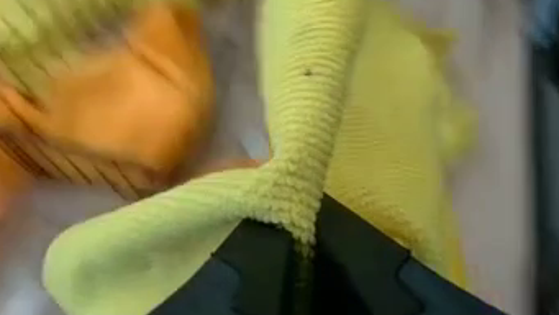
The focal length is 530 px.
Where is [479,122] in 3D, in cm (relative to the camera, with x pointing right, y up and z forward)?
(22.1, 4.0, 60.2)

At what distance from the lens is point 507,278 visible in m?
0.514

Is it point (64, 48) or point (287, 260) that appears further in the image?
point (64, 48)

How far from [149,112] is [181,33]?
0.399ft

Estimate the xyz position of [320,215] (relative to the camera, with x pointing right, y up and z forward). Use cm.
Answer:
(0.7, -1.0, 9.3)

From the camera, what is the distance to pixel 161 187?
0.532 meters

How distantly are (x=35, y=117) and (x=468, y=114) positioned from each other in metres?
0.462

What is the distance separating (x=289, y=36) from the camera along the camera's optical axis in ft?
0.365

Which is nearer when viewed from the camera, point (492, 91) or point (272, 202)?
point (272, 202)

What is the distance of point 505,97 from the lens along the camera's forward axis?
0.621 m

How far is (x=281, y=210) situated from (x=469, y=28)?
0.654m

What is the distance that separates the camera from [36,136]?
0.518 meters

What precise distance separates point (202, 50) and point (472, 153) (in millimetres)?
323

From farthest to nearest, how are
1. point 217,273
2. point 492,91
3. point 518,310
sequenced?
point 492,91, point 518,310, point 217,273

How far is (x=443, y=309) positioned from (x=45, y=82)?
1.881 ft

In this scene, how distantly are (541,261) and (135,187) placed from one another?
393 mm

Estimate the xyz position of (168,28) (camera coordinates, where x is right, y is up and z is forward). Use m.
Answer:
(-0.127, 0.146, 0.587)

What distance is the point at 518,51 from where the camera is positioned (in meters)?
0.660

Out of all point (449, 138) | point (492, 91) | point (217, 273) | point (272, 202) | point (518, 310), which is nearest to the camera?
point (217, 273)

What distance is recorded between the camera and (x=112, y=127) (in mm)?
531

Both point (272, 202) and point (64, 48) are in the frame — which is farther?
point (64, 48)

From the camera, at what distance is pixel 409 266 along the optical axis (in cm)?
7.4

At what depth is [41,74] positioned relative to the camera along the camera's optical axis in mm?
565
